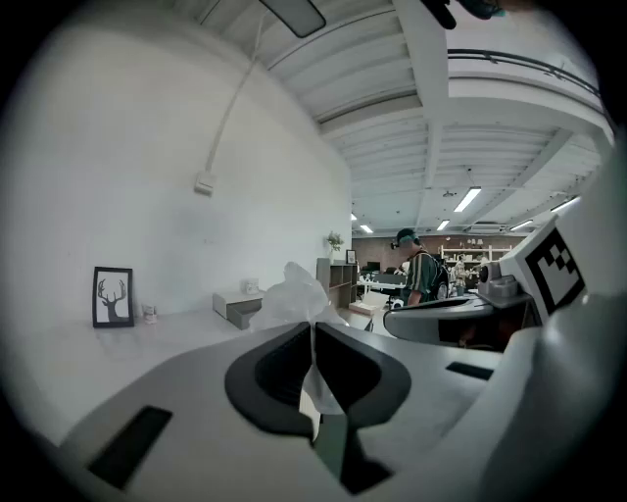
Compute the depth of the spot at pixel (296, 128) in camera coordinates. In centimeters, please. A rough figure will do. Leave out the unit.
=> 107
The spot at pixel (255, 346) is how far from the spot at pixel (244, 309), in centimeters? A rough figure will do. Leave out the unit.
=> 63
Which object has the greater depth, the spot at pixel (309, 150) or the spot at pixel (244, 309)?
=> spot at pixel (309, 150)
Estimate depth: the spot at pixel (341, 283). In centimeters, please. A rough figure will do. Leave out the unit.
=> 153
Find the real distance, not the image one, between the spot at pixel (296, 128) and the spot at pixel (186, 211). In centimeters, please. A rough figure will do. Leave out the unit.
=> 114
